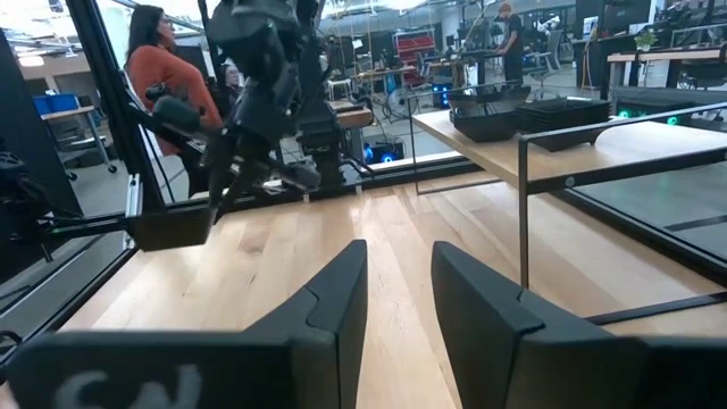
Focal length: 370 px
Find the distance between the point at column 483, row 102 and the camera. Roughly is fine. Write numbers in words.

seventeen inches

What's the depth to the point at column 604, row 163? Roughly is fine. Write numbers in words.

twelve inches

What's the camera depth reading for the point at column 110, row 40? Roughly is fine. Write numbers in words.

twenty-five inches

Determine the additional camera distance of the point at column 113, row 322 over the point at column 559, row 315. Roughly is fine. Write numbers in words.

fifteen inches

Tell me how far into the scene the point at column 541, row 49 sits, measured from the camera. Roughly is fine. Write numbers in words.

one hundred thirty-five inches

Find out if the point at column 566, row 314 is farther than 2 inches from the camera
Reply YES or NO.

YES

